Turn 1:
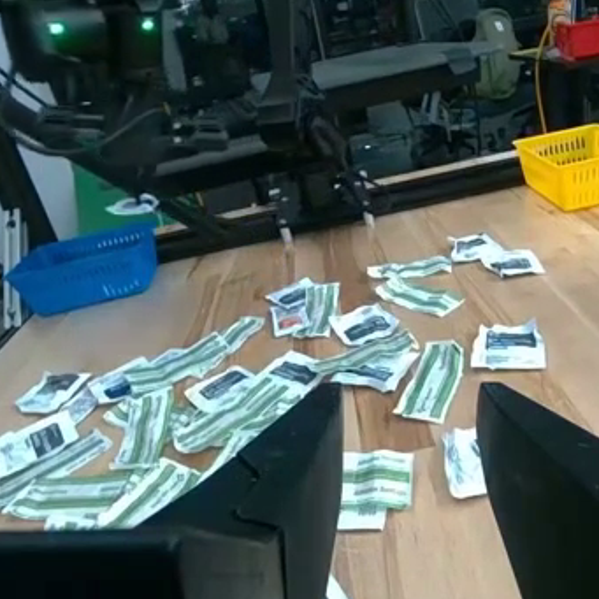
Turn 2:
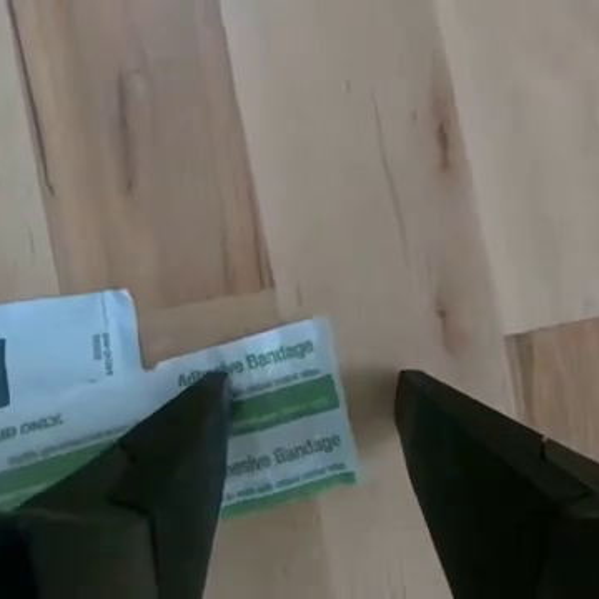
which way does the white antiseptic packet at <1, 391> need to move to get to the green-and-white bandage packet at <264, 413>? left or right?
Right.
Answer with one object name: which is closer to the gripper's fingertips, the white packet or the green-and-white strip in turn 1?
The green-and-white strip.
